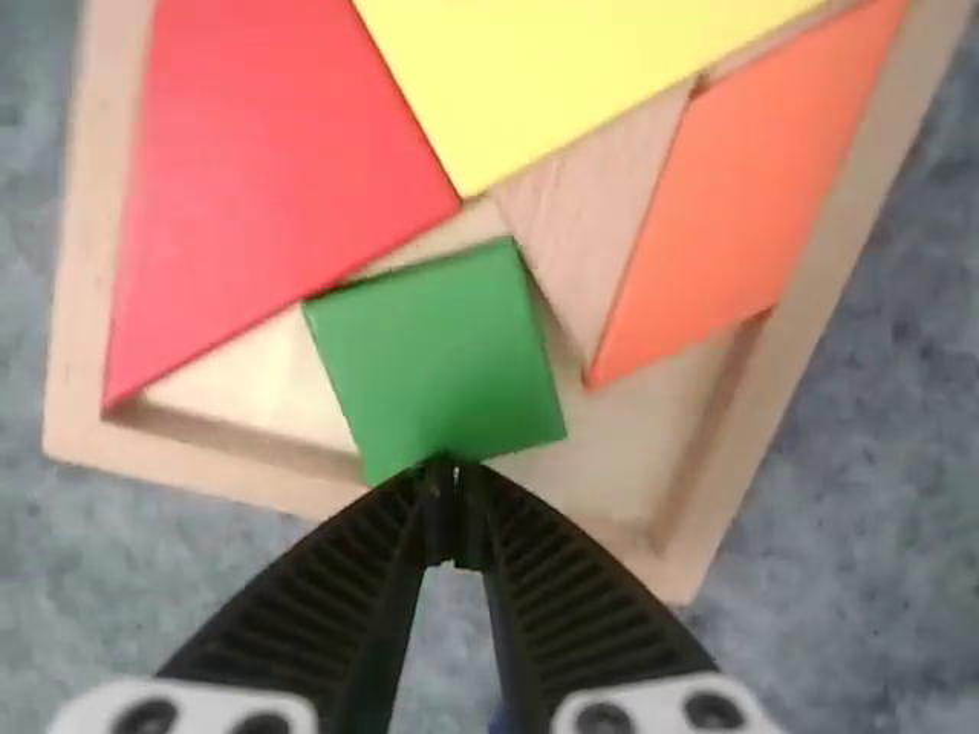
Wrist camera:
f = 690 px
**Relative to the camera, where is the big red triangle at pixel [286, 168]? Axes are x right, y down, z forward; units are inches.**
(-1.2, -1.1, 4.2)

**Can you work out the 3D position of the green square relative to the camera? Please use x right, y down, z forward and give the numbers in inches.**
(-0.3, 0.0, 4.5)

